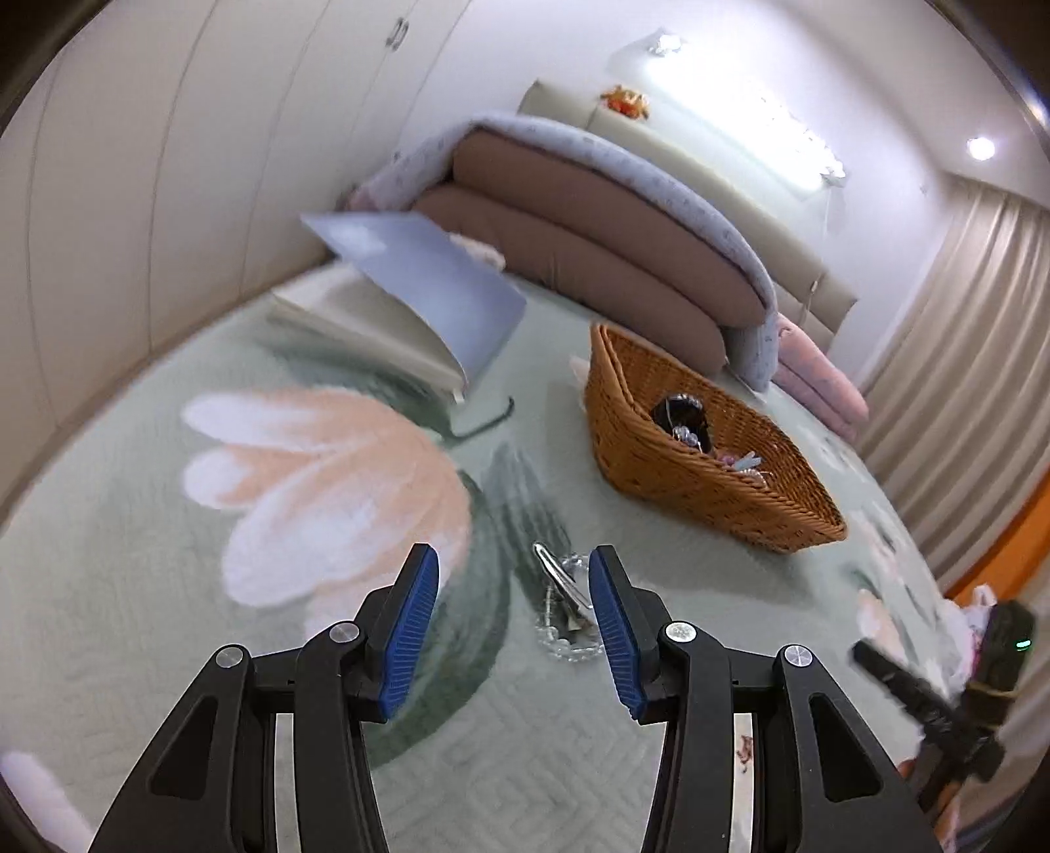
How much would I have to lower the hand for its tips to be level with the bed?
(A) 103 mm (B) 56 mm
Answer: B
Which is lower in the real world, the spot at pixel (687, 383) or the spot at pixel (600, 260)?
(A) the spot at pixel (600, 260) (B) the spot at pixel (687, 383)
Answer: B
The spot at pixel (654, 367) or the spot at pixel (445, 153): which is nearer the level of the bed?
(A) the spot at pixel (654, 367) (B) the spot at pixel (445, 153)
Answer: A
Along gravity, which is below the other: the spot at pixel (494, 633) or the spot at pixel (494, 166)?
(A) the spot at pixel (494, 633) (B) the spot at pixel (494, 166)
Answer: A
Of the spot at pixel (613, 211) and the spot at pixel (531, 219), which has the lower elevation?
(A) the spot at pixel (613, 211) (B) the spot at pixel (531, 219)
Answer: B
